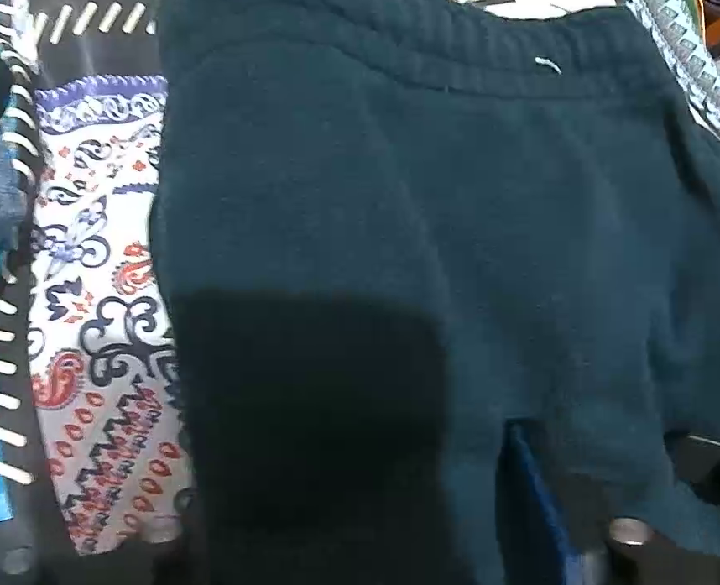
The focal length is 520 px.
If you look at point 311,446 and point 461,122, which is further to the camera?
point 461,122

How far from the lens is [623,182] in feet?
0.457

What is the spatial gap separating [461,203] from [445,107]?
27 mm

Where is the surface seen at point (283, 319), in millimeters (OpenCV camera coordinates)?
(-14, 5, 93)

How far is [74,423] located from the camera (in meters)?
0.111

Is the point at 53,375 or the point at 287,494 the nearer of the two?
the point at 287,494

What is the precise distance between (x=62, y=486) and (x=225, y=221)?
0.249ft

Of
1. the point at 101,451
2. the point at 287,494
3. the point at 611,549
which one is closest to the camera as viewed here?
the point at 611,549

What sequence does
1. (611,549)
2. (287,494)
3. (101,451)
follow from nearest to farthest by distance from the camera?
1. (611,549)
2. (287,494)
3. (101,451)

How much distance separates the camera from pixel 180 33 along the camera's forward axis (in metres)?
0.112

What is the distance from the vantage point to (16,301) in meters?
0.122

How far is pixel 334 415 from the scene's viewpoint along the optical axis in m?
0.093

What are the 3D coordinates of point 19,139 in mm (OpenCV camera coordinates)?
(-107, -48, 130)

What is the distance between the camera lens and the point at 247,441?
90 mm

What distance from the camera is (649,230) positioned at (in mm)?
138

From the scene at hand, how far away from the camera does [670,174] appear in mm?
142

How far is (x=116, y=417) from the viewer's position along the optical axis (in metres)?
0.115

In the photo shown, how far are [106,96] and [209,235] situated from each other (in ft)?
0.342

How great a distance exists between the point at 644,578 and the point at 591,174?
0.360 ft

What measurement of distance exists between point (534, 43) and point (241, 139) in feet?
0.316

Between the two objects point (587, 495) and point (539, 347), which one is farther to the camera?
point (539, 347)

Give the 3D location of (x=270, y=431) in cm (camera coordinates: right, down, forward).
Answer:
(-1.6, 2.5, 9.0)

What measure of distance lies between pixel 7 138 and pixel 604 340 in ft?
0.599
